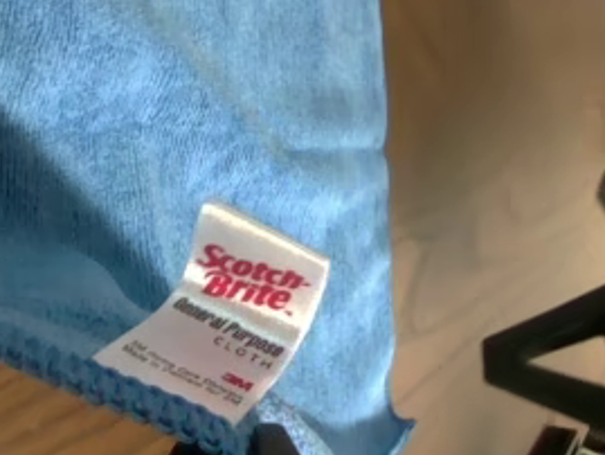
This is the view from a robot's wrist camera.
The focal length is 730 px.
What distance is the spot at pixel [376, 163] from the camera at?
Approximately 0.353 m.
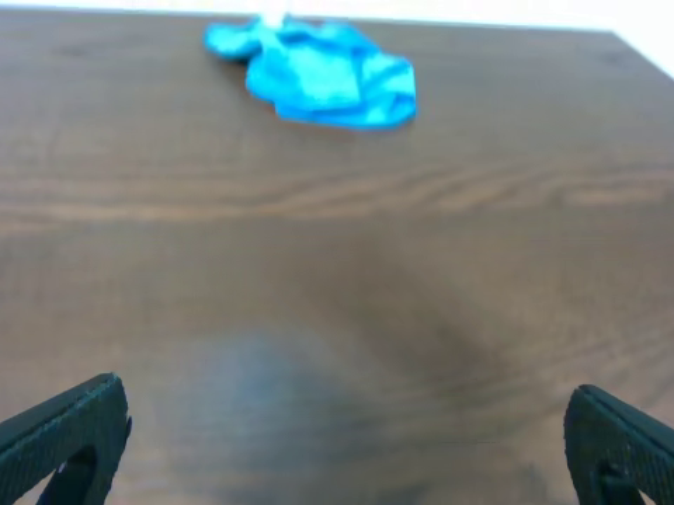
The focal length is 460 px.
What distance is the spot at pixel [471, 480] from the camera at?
Approximately 0.215 m.
